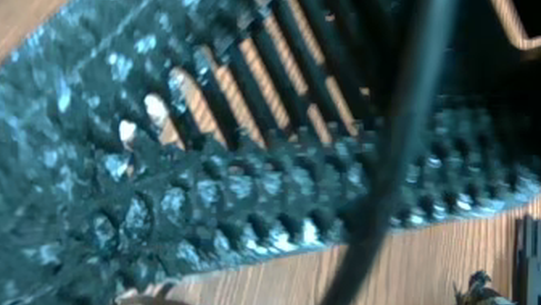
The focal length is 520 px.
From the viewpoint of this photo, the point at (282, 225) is 6.2 centimeters away.
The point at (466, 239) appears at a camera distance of 53.5 centimeters.
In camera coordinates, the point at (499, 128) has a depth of 7.5 centimeters.
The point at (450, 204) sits 7.1 centimeters from the camera.
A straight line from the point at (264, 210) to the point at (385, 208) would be 1.6 centimeters long.
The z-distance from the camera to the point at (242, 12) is 6.5 centimeters.
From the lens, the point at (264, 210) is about 6.2 centimeters away.
